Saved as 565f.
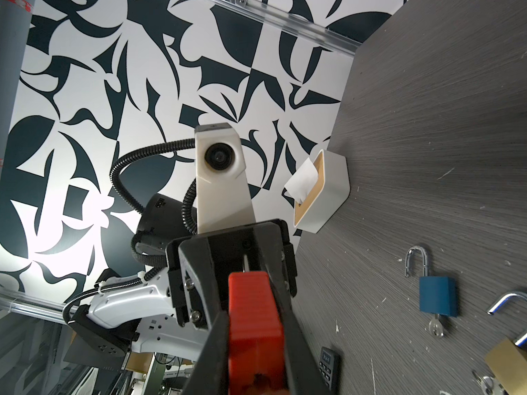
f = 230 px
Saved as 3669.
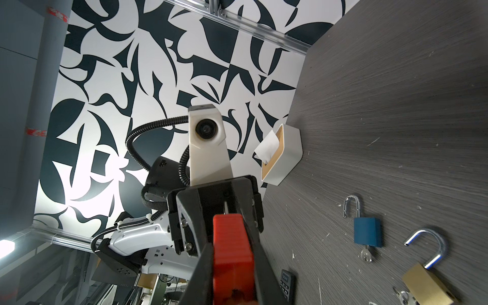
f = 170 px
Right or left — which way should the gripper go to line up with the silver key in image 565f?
right
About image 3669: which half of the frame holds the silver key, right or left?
right
